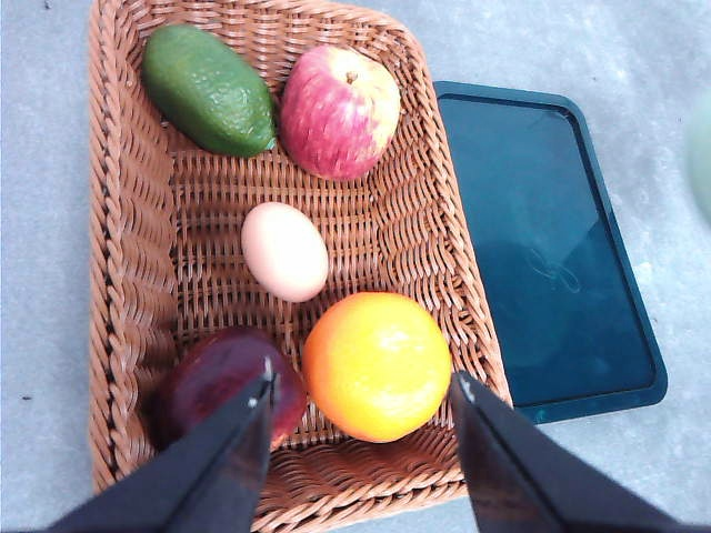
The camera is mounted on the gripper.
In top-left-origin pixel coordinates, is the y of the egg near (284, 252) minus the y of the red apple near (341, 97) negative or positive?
positive
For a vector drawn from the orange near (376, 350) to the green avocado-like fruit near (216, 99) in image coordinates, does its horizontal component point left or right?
left
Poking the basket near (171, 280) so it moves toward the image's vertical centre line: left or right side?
left
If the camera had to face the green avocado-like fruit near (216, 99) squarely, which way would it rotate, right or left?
left
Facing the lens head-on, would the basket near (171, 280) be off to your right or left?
right
